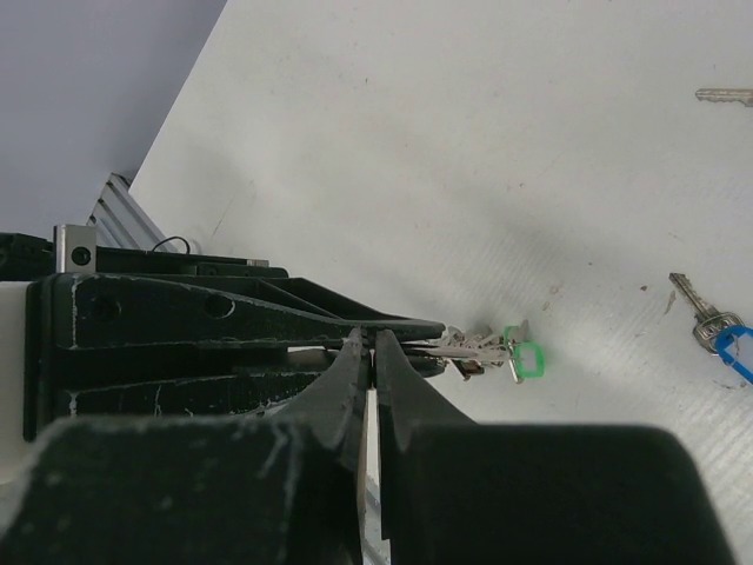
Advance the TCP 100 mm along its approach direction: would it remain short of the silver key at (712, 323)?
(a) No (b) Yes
a
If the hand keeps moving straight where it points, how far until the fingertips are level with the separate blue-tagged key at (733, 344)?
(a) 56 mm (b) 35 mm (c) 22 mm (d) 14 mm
a
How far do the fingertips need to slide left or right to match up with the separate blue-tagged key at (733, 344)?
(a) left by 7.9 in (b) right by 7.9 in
b
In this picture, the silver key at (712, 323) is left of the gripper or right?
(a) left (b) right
b
